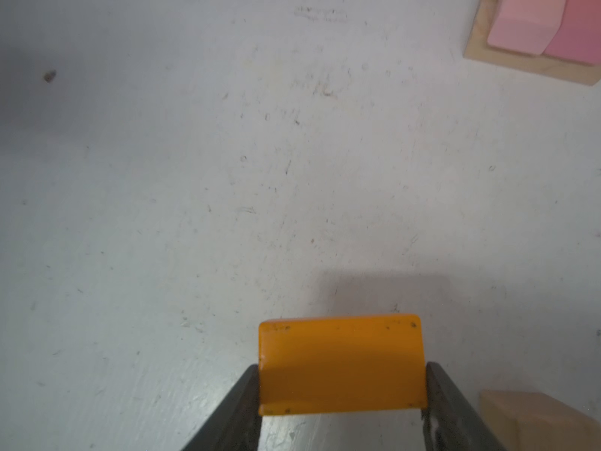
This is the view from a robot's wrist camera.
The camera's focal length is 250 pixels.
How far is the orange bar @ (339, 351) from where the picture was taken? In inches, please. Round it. 3 in
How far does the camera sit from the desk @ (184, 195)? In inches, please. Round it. 7 in
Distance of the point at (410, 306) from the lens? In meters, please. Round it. 0.12 m
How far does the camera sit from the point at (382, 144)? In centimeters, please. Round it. 14 cm
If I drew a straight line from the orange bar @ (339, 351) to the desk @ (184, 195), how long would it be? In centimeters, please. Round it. 13 cm
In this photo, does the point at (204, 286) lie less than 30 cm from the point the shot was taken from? Yes
